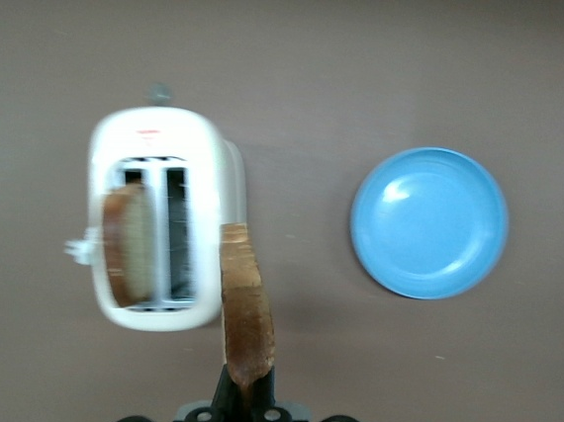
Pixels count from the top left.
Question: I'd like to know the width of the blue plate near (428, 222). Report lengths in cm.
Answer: 20.6

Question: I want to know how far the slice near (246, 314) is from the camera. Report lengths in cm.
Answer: 14.0

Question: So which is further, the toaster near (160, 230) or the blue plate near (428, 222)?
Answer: blue plate

